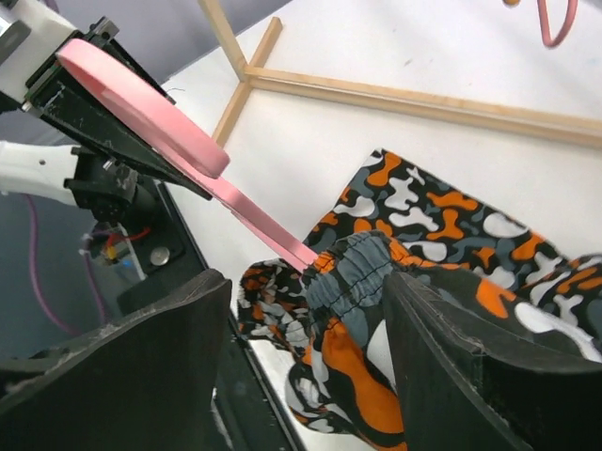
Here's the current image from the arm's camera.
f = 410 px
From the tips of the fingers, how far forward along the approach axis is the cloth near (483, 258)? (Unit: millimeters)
201 mm
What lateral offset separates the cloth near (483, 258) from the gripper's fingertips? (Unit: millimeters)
Right: 209 mm
